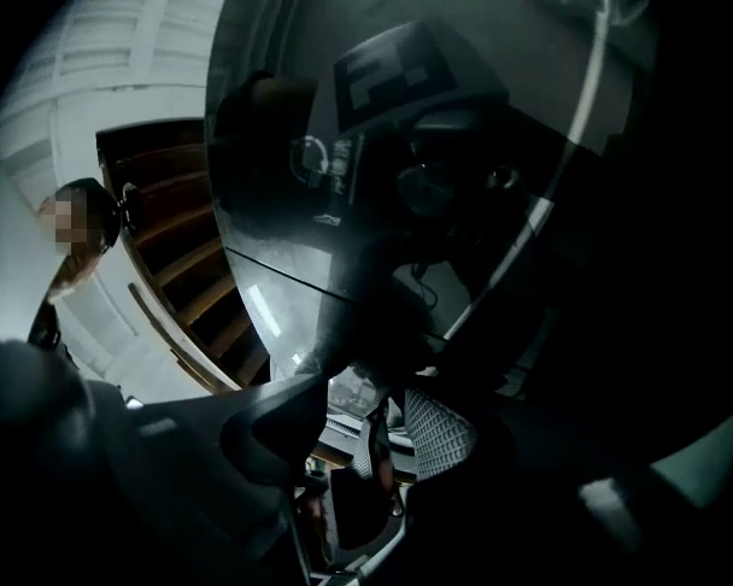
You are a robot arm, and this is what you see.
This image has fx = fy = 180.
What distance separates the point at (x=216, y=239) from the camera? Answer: 1.083 m.
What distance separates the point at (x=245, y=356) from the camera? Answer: 1.203 m.
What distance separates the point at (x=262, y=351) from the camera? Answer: 1.276 m.
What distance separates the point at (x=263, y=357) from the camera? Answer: 1.247 m.
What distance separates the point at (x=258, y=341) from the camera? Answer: 1.319 m.
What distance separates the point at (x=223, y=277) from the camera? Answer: 1.127 m.
